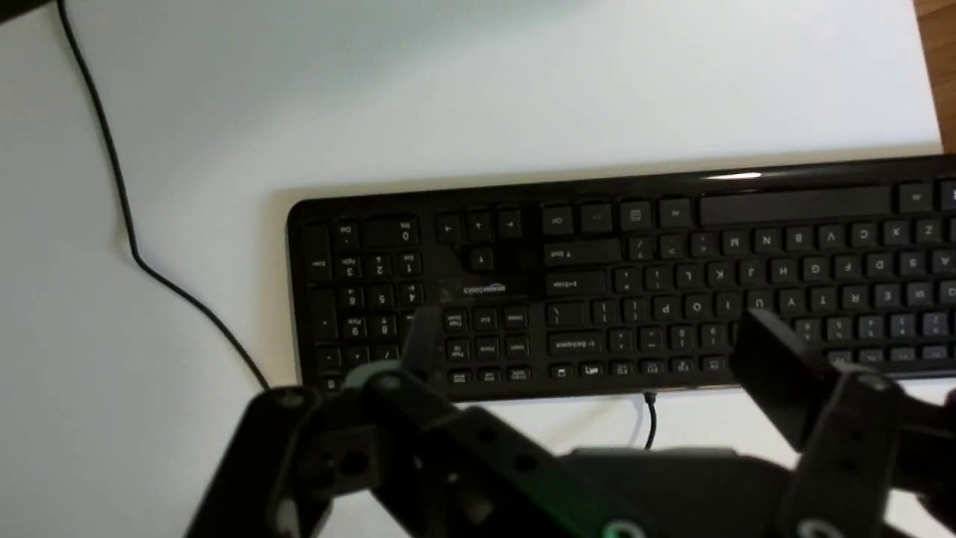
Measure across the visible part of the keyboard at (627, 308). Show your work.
Actual size ~ 13.6 cm
Opposite edges: (620, 177), (632, 392)
Size in pixels = sqrt((632 - 620)**2 + (392 - 177)**2) = 215 px
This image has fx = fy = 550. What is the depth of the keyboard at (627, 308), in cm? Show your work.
Distance from the camera = focal length * actual size / size in pixels = 550 * 13.6 / 215 = 34.8 cm
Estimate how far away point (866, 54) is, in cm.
32.7
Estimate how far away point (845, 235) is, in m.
0.333
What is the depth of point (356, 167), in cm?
35.1
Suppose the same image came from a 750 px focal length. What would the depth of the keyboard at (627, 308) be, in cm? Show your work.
Distance from the camera = focal length * actual size / size in pixels = 750 * 13.6 / 215 = 47.4 cm
